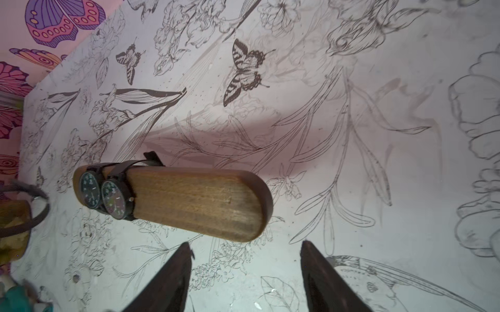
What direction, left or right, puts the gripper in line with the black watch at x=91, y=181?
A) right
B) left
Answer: B
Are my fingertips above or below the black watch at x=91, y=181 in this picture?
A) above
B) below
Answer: B
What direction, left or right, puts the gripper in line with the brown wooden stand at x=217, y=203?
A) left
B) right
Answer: A
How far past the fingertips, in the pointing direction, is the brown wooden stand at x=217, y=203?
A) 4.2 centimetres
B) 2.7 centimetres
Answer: A
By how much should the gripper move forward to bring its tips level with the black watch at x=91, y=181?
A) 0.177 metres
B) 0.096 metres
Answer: B
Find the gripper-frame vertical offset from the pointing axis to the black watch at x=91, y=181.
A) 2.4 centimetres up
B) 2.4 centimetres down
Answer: B
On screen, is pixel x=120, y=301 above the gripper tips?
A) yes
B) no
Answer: B
